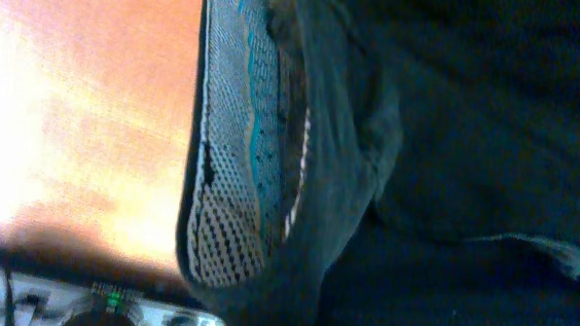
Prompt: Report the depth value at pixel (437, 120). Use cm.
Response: It's 26.8 centimetres away.

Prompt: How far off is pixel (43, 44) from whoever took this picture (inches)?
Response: About 9.0 inches.

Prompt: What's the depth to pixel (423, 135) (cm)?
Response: That's 26.7 centimetres.

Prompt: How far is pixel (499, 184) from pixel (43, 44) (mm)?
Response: About 357 millimetres, straight-line.

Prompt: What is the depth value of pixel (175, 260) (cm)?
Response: Its depth is about 32.1 centimetres.

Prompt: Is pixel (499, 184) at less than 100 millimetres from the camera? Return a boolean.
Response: false

